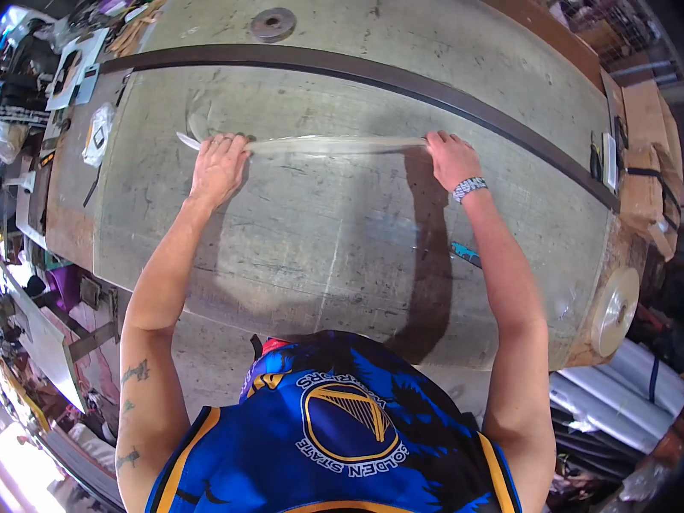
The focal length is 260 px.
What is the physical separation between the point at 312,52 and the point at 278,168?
0.884 feet

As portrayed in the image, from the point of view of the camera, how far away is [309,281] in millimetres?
511

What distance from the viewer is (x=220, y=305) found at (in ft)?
1.661

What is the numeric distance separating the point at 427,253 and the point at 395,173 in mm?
172

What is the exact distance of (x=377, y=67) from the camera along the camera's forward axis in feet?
1.437

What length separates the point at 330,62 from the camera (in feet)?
1.423

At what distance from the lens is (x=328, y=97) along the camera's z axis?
17.63 inches

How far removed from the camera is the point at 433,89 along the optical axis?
444 mm

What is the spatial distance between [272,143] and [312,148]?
7.8 centimetres

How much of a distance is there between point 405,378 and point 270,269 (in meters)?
0.325

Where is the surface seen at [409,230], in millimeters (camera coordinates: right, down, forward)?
(132, -51, 503)

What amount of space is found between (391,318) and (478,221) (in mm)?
272

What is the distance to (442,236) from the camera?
1.668ft

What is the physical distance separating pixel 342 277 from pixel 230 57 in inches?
21.42

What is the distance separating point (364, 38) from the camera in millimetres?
420

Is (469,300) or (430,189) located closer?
(430,189)

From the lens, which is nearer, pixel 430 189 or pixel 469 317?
pixel 430 189

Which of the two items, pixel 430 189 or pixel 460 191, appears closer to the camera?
pixel 460 191

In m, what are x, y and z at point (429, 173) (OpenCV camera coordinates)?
(0.174, -0.163, 0.482)

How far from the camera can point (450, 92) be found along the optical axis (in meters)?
0.445

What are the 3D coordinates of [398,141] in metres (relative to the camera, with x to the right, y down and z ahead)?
(0.101, -0.202, 0.428)
